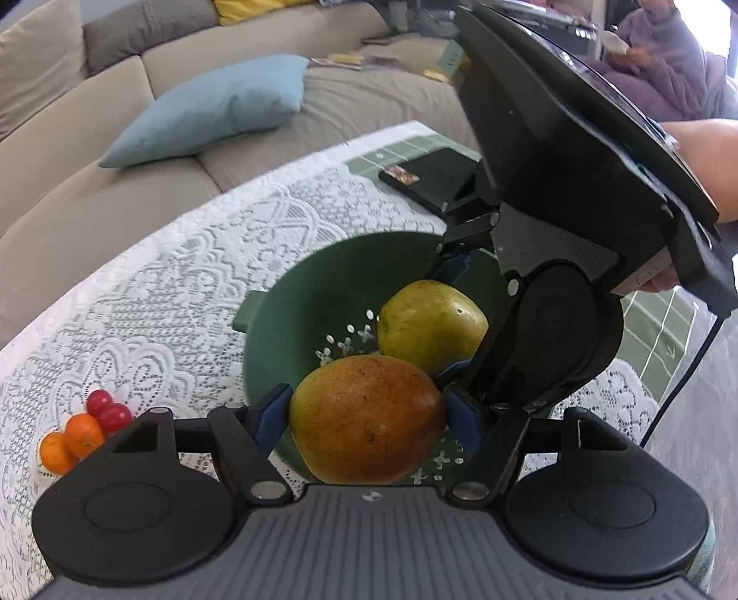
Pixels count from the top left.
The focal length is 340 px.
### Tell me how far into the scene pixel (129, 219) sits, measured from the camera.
463 mm

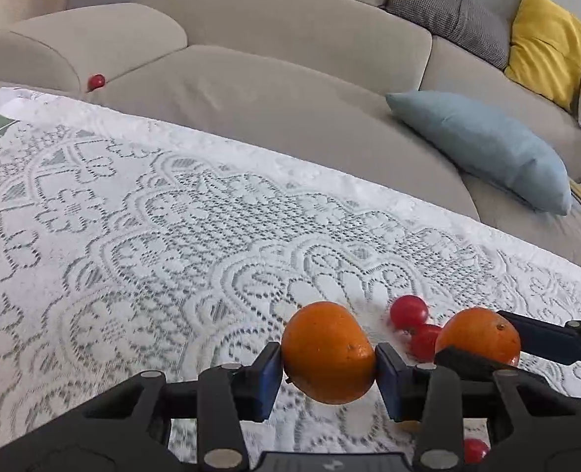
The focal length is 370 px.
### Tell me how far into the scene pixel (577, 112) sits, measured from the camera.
1088 mm

